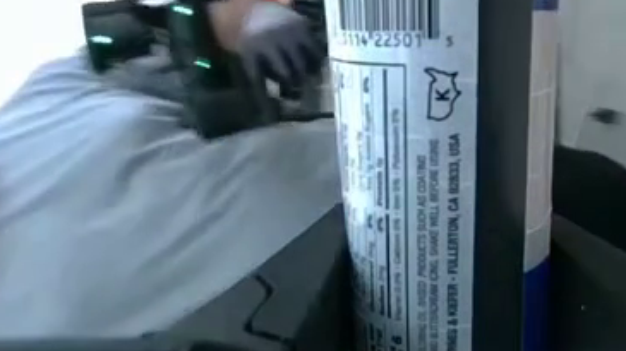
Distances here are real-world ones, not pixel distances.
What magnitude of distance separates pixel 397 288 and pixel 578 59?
2142mm

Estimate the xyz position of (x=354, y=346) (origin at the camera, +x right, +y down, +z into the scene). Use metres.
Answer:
(0.007, 0.028, 0.093)

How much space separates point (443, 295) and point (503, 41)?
1.46 inches

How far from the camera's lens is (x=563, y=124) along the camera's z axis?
1980mm

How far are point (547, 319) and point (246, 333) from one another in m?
0.052

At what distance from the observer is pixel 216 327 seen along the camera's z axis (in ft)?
0.209

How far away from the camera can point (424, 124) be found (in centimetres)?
7.4

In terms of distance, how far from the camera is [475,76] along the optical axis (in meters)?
0.071

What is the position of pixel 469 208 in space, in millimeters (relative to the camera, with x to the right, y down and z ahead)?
(22, 5, 77)

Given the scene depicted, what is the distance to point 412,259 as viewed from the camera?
0.265ft

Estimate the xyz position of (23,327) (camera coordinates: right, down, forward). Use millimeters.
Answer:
(-240, 126, 513)

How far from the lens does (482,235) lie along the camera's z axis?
78 mm

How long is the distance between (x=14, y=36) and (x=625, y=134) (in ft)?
9.578

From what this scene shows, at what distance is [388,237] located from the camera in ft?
0.268

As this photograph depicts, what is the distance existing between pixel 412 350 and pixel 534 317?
0.020 meters

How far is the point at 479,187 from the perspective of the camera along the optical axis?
7.6 cm

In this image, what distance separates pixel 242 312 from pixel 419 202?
0.091 feet

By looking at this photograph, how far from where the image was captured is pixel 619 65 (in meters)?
1.711
